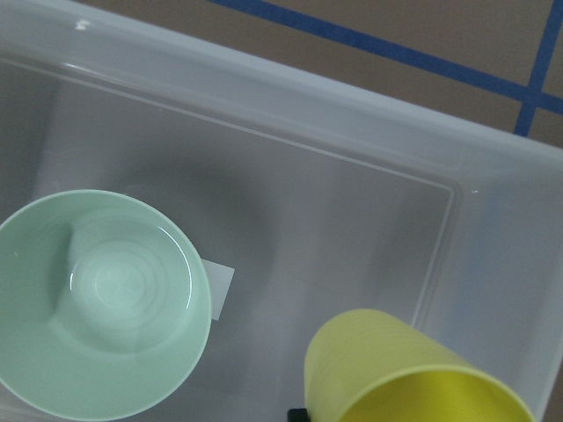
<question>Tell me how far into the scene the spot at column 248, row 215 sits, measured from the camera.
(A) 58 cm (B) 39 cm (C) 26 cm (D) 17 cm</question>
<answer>(C)</answer>
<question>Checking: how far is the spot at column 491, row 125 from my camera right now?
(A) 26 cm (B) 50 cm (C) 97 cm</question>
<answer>(A)</answer>
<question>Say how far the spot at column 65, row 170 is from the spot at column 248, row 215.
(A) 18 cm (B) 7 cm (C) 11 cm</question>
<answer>(C)</answer>
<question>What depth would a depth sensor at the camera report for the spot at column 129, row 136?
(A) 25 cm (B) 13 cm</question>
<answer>(A)</answer>
